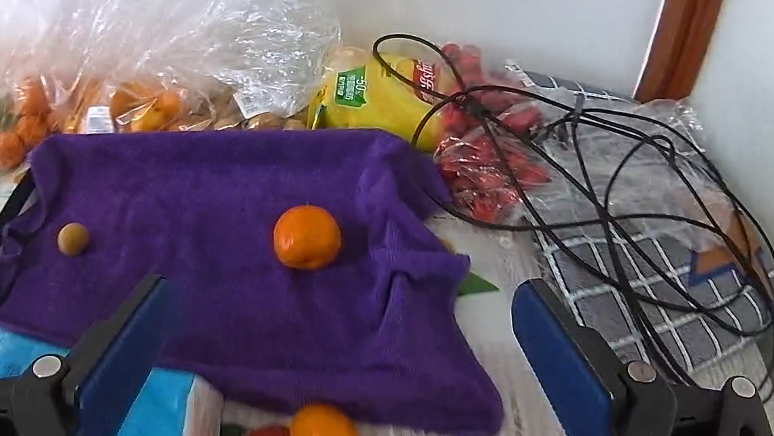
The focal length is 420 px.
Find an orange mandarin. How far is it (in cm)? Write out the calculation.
Location: (306, 237)
Edge pixels: (272, 237), (342, 237)
Size in pixels = 342 - 272 = 70 px
Real size: about 4.5 cm
Depth = focal length * real size / size in pixels = 420 * 4.5 / 70 = 27.0 cm
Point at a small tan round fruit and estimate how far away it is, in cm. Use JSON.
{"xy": [71, 239], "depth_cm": 27.0}
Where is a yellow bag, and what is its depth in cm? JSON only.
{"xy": [376, 102], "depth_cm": 36.0}
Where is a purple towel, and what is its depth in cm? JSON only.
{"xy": [227, 244], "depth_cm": 29.5}
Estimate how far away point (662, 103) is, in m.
0.370
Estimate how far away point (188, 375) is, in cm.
17.1
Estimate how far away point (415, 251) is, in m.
0.256
